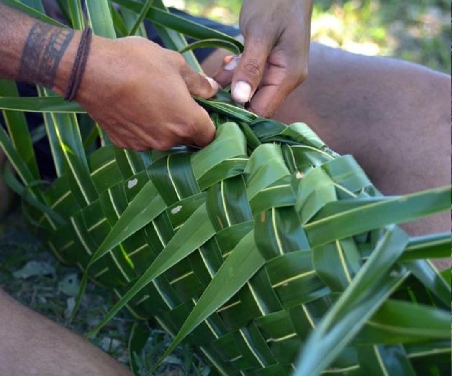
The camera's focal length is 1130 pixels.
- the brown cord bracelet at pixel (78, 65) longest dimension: 7 centimeters.
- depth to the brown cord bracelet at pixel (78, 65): 99 centimeters.
